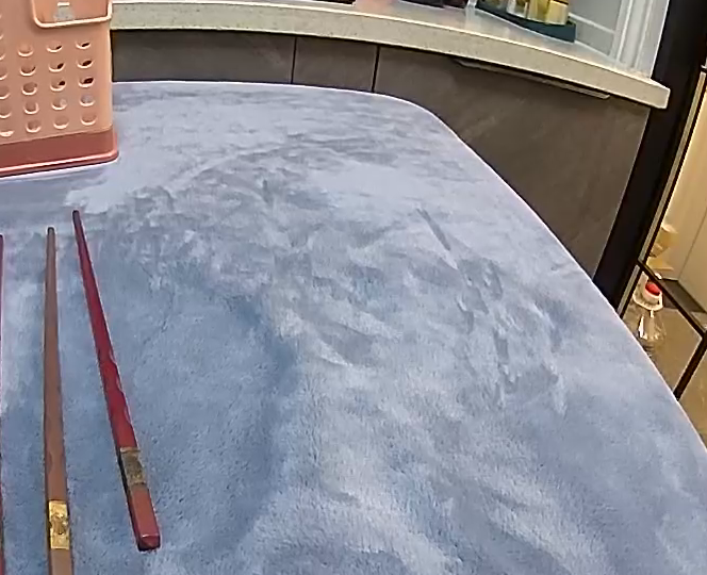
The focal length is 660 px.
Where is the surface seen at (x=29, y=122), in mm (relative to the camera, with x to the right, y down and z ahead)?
(-213, -124, 409)

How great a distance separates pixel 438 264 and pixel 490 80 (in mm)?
718

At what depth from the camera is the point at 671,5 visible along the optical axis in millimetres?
1029

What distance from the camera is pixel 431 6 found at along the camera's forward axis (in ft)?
3.88

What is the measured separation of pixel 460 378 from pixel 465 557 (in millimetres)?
94

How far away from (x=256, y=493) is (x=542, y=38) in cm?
113.9

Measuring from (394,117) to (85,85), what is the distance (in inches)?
11.81

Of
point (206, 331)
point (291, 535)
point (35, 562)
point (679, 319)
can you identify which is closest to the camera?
point (35, 562)

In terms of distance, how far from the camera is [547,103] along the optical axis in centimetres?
103.5

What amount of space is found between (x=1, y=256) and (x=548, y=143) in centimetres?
94.8

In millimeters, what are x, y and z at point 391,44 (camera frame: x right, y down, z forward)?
(69, -359, 928)

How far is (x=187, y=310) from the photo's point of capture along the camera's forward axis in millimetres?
296

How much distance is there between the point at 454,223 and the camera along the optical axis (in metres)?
0.43

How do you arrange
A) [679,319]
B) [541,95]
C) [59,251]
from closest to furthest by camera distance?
1. [59,251]
2. [541,95]
3. [679,319]

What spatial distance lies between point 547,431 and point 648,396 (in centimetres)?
7.8

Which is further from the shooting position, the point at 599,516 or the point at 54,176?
the point at 54,176

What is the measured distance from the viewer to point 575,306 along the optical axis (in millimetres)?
366

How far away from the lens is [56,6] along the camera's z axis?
0.42 meters

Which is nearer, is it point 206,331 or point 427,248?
point 206,331

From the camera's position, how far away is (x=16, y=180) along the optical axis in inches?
15.90

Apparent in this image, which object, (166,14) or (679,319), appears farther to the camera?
(679,319)

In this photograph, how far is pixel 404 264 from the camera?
36.3cm

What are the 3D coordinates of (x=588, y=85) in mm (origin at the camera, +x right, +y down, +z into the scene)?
(395, -346, 1016)
